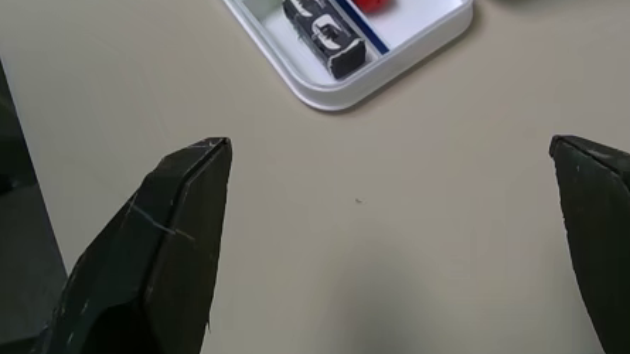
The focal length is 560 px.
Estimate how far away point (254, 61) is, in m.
0.235
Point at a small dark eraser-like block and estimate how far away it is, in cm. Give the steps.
Pixel: (315, 16)
Edges: (305, 43), (340, 14)
Span in the image = √((340 − 305)² + (43 − 14)²) = 45 px
Actual span ≈ 1.8 cm
Distance = focal length × actual span / span in the image = 560 × 1.8 / 45 = 22.4 cm
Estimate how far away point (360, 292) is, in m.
0.192
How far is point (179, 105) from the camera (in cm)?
22.8
